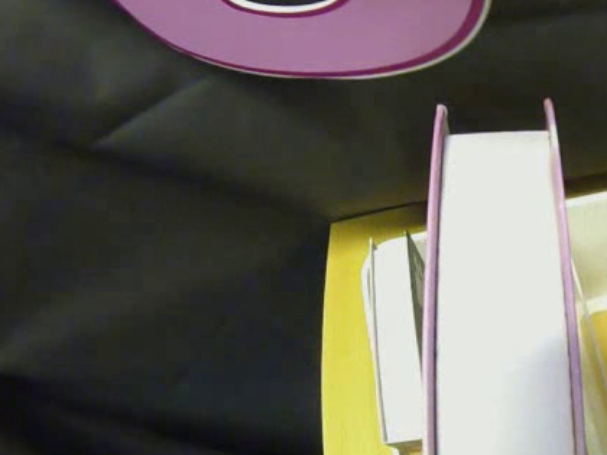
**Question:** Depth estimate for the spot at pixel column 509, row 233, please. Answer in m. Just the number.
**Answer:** 0.112

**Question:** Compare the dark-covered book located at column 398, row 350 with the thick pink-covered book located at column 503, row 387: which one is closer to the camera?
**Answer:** thick pink-covered book

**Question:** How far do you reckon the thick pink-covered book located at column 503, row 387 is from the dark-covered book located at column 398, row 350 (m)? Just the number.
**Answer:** 0.168

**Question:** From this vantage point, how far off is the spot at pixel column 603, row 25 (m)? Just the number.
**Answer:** 0.256

